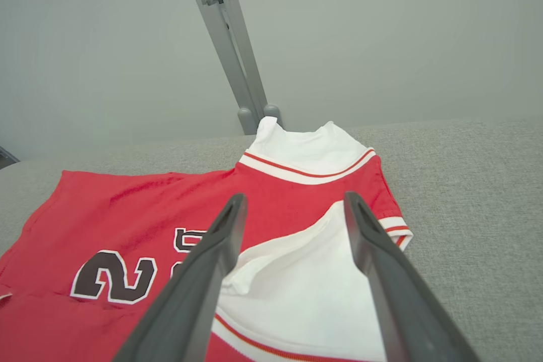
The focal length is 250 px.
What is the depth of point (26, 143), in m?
0.830
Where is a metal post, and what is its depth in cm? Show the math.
Pixel: (239, 65)
Endpoints: (223, 69), (254, 57)
Span in pixels = sqrt((254 - 223)^2 + (69 - 57)^2) = 33 px
Physical span ≈ 7.6 cm
Depth = focal length * physical span / span in pixels = 250 * 7.6 / 33 = 57.6 cm
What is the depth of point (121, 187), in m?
0.293
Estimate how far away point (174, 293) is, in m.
0.064
